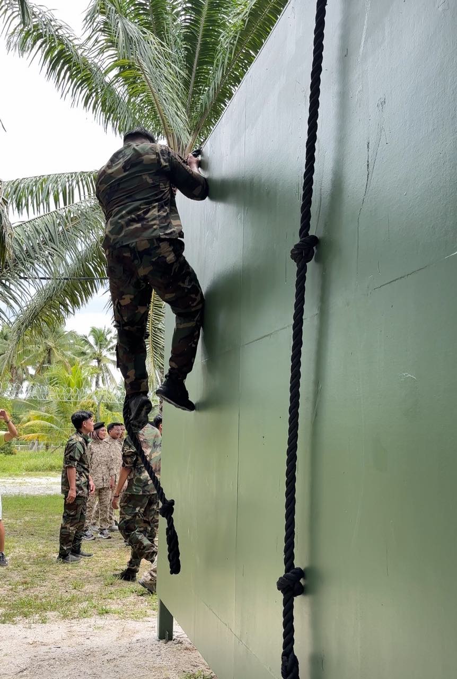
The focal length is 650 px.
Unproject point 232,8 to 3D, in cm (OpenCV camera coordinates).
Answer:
(6, -540, 1055)

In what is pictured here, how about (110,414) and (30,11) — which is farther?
(110,414)

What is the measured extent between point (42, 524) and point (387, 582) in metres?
12.0

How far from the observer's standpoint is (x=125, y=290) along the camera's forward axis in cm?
312

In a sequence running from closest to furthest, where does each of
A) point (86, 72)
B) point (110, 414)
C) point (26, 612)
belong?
point (26, 612) < point (86, 72) < point (110, 414)

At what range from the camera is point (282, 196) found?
2281 mm

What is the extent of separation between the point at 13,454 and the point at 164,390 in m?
34.2

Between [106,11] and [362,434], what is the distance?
975cm

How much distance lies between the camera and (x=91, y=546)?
10.0 m

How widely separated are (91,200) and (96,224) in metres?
0.56

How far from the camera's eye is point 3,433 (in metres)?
8.30

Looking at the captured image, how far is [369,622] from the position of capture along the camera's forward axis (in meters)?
1.50

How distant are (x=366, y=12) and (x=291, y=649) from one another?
5.54ft

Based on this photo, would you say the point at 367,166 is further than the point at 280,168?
No

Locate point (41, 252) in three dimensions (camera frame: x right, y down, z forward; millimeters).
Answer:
(-3492, -1625, 12055)

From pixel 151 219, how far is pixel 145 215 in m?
0.04

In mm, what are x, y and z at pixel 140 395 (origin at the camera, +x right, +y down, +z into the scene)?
(-456, 292, 3346)

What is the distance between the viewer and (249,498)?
98.0 inches

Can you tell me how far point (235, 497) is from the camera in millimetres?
2686

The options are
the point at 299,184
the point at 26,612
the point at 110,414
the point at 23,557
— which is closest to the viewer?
the point at 299,184

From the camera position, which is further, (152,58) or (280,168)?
(152,58)

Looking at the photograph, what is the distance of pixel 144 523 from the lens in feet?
25.0

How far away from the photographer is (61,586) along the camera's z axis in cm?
710
